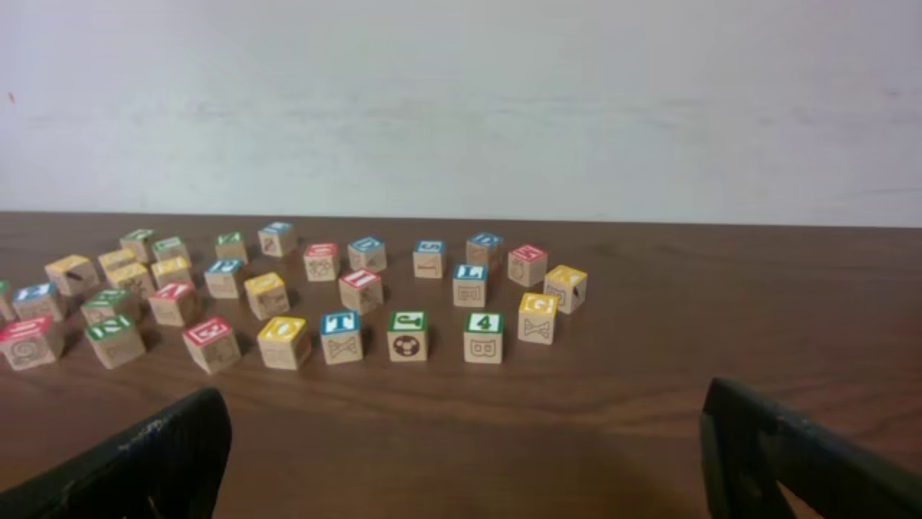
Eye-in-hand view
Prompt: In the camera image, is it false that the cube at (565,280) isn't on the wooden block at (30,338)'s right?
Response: yes

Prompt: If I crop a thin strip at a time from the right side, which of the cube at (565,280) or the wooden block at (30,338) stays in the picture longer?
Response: the wooden block

